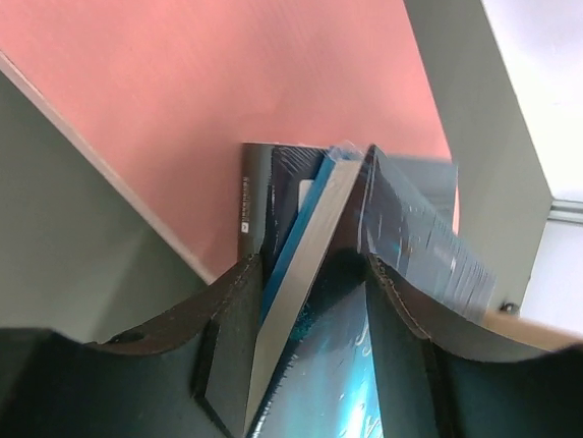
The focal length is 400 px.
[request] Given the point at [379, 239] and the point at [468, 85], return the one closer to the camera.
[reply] The point at [379, 239]
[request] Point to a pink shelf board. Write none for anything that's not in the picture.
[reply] [232, 69]
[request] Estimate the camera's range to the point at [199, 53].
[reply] 14.3 cm
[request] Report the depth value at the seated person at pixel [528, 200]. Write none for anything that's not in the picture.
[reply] none
